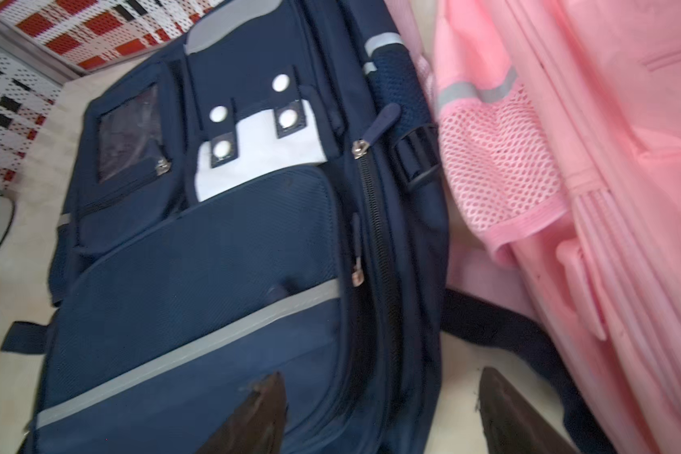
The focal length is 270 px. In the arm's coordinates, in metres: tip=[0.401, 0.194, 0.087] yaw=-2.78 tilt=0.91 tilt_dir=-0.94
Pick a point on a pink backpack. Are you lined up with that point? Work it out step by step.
Pink backpack: at (617, 209)
Going straight down, the gripper lands at: (406, 387)
Offset right in the image ≈ 0.091 m
Offset up in the image ≈ 0.061 m
Image right, in the arm's axes = (cos(yaw), sin(yaw)) = (cos(-2.78), sin(-2.78)) = (-0.935, -0.354)
Image up, in the arm's axes = (-sin(yaw), cos(yaw)) = (0.354, -0.935)
Move = offset right * image right + offset up * image up = 0.091 * (-0.935, -0.354) + 0.061 * (0.354, -0.935) = (-0.063, -0.089) m
Target = tip + move = (0.401, 0.194) + (-0.063, -0.089) = (0.338, 0.105) m
Distance to move = sqrt((-0.063)^2 + (-0.089)^2) = 0.109 m
Lined up (within 0.02 m)? 0.109 >= 0.02, so no
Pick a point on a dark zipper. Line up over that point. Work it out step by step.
Dark zipper: at (375, 226)
Going straight down, the gripper lands at: (406, 387)
Offset right in the image ≈ -0.012 m
Offset up in the image ≈ 0.079 m
Image right, in the arm's axes = (cos(yaw), sin(yaw)) = (cos(-2.78), sin(-2.78)) = (-0.935, -0.354)
Image up, in the arm's axes = (-sin(yaw), cos(yaw)) = (0.354, -0.935)
Move = offset right * image right + offset up * image up = -0.012 * (-0.935, -0.354) + 0.079 * (0.354, -0.935) = (0.039, -0.070) m
Target = tip + move = (0.401, 0.194) + (0.039, -0.070) = (0.440, 0.124) m
Distance to move = sqrt(0.039^2 + (-0.070)^2) = 0.080 m
Lined up already (within 0.02 m)? 0.080 >= 0.02, so no
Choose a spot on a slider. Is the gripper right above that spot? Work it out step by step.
Slider: at (360, 148)
Going straight down, the gripper lands at: (406, 387)
Offset right in the image ≈ -0.021 m
Offset up in the image ≈ 0.129 m
Image right, in the arm's axes = (cos(yaw), sin(yaw)) = (cos(-2.78), sin(-2.78)) = (-0.935, -0.354)
Image up, in the arm's axes = (-sin(yaw), cos(yaw)) = (0.354, -0.935)
Move = offset right * image right + offset up * image up = -0.021 * (-0.935, -0.354) + 0.129 * (0.354, -0.935) = (0.065, -0.113) m
Target = tip + move = (0.401, 0.194) + (0.065, -0.113) = (0.466, 0.081) m
Distance to move = sqrt(0.065^2 + (-0.113)^2) = 0.130 m
Lined up (within 0.02 m)? 0.130 >= 0.02, so no
